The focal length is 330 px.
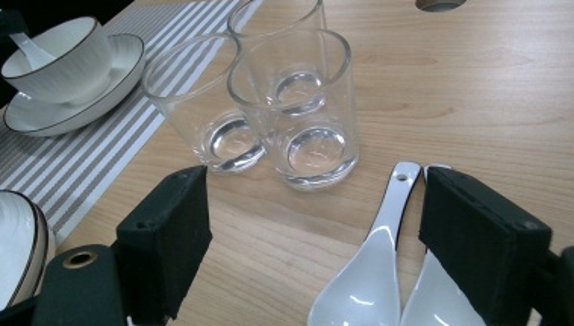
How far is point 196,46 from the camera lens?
24.8 cm

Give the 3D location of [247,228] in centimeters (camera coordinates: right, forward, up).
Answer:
(-2.7, 22.8, -4.5)

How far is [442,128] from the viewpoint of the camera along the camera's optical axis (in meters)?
0.236

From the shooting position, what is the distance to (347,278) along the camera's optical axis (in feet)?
0.579

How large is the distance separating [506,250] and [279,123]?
5.11 inches

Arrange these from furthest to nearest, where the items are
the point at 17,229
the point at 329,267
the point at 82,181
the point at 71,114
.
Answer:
the point at 71,114, the point at 82,181, the point at 17,229, the point at 329,267

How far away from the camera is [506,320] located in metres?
0.070

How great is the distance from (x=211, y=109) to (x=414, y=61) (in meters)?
0.188

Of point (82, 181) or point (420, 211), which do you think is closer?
point (420, 211)

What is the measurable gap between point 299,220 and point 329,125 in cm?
7.1

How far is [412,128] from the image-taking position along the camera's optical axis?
244mm

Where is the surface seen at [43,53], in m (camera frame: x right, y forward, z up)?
(-0.290, 0.390, 0.130)

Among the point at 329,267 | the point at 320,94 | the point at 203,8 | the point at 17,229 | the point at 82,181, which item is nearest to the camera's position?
the point at 320,94

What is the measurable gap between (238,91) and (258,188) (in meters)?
0.081

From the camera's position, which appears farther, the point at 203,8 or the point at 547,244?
the point at 203,8

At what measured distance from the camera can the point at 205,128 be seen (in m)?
0.225

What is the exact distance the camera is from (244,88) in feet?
0.677

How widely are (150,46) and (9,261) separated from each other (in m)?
0.325

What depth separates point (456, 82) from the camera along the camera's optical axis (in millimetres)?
261

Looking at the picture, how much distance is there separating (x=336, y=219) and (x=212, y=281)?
0.293 ft

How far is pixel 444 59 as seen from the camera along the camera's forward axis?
0.922ft

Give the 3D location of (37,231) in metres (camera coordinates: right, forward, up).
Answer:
(-0.172, 0.224, -0.047)

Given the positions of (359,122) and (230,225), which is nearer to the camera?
(230,225)
